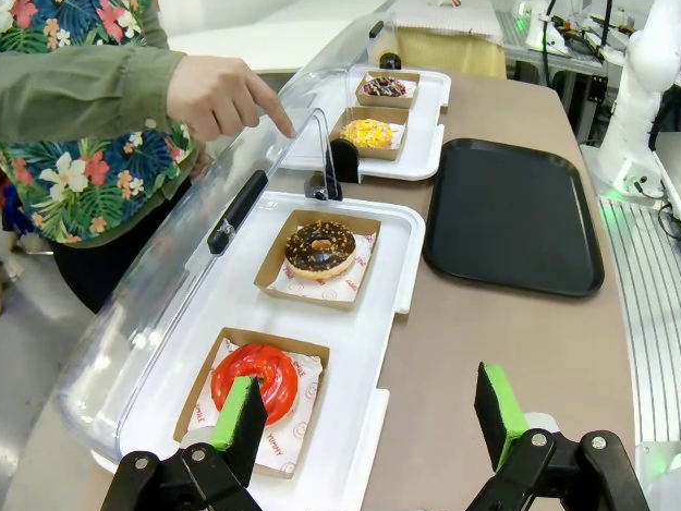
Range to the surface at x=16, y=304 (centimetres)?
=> 165.3 centimetres
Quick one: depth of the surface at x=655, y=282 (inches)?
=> 24.3 inches
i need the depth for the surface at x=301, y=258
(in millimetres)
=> 503 millimetres
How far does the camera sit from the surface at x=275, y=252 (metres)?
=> 0.514 metres
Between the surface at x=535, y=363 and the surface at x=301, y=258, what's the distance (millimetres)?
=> 315 millimetres
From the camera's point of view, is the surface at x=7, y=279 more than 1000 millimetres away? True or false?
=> True
